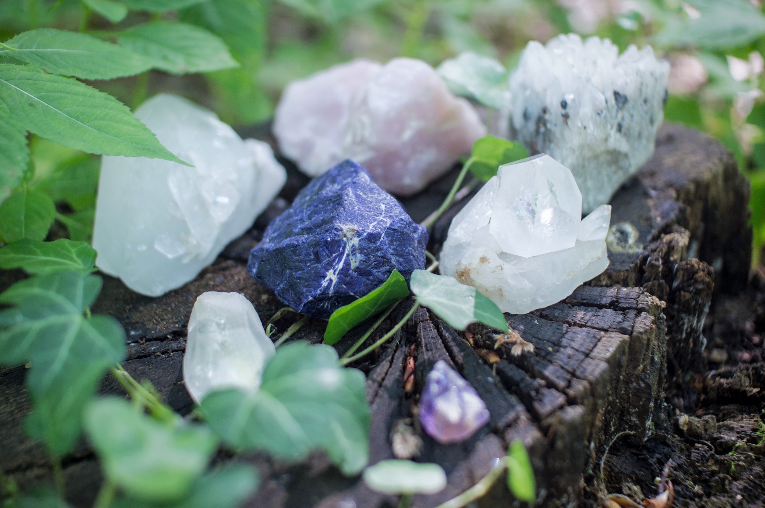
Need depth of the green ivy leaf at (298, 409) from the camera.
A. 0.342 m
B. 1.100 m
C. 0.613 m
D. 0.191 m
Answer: D
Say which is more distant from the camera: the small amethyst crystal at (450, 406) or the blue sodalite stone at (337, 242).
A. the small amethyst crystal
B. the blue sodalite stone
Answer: B
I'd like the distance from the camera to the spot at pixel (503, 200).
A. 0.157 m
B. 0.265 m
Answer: B
